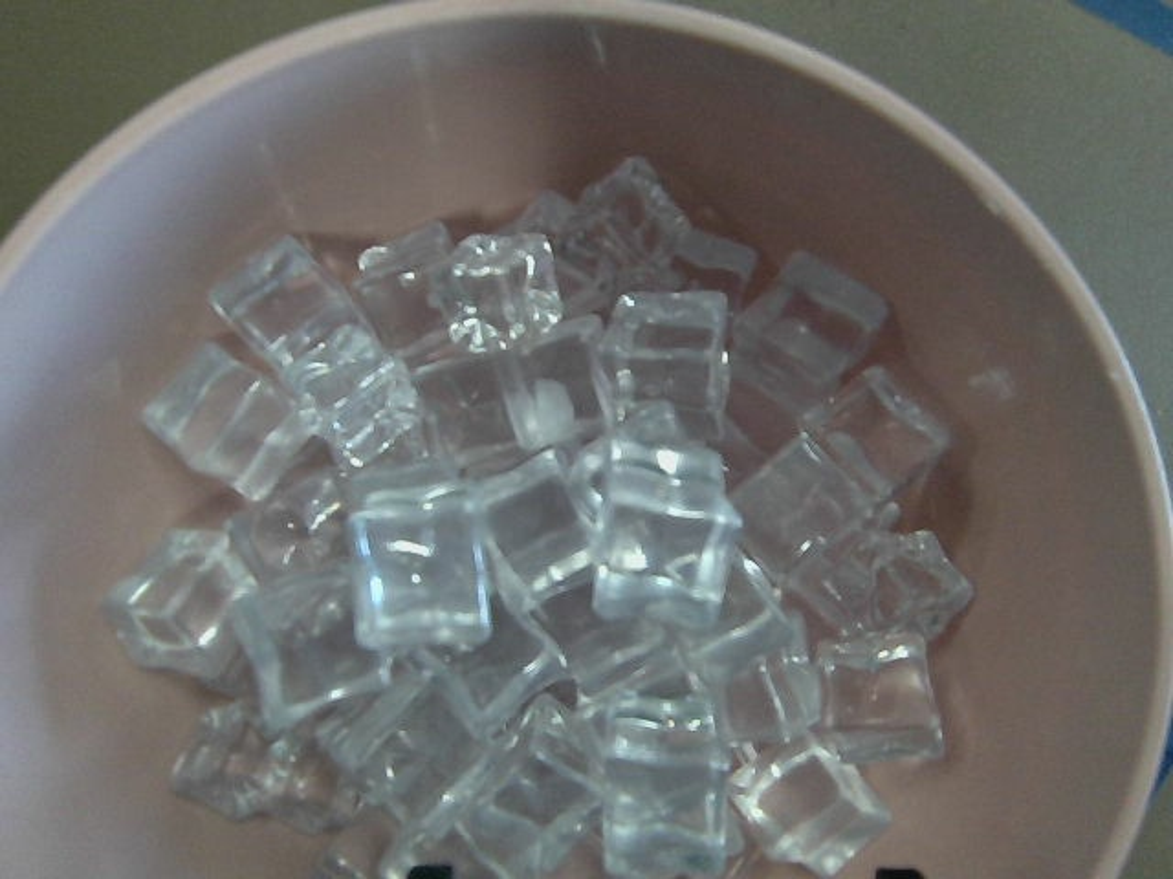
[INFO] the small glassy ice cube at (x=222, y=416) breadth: 28 millimeters
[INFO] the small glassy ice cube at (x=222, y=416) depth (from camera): 171 millimeters
